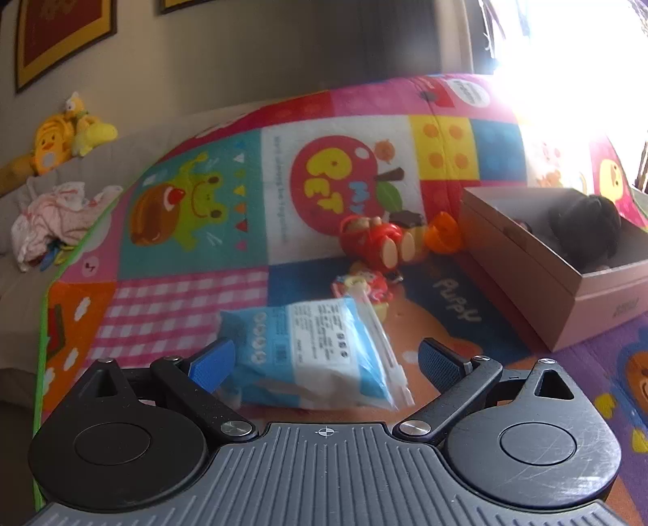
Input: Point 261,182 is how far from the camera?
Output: 35.3 cm or so.
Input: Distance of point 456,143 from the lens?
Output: Roughly 37.3 cm from the viewpoint.
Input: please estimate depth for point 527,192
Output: Roughly 31.4 cm.
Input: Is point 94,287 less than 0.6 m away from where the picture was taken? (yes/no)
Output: yes
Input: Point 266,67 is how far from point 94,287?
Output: Estimated: 104.6 cm.
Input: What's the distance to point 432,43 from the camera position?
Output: 53.1 cm or so.
